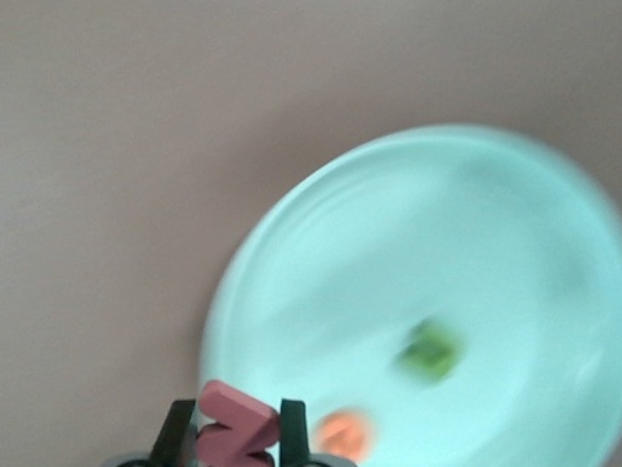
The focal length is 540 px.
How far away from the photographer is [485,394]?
10.45 inches

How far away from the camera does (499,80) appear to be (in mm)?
252

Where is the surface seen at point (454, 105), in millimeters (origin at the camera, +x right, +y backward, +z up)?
(65, -249, 58)

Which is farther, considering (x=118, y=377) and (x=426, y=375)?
(x=426, y=375)

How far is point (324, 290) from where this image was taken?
24.1cm

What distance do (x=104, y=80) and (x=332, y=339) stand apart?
15.0 centimetres

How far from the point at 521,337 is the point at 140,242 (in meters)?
0.186

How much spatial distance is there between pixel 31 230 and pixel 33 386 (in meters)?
0.069

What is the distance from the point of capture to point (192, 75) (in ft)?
0.738

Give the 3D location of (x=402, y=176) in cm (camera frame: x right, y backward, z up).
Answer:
(4.0, -23.7, 2.5)

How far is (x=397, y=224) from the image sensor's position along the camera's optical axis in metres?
0.244

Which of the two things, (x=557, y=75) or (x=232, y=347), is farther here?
(x=557, y=75)

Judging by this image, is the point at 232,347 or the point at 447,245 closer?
the point at 232,347

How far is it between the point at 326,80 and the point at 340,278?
0.287ft

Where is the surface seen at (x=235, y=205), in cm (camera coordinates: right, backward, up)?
(-3.3, -23.5, 1.2)

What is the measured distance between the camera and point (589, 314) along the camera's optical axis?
261 mm

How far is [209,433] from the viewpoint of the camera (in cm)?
15.1

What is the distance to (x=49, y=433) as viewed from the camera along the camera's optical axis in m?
0.230

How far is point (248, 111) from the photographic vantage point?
9.10 inches

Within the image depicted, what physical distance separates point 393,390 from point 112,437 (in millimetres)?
131

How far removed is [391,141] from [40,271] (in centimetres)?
15.8
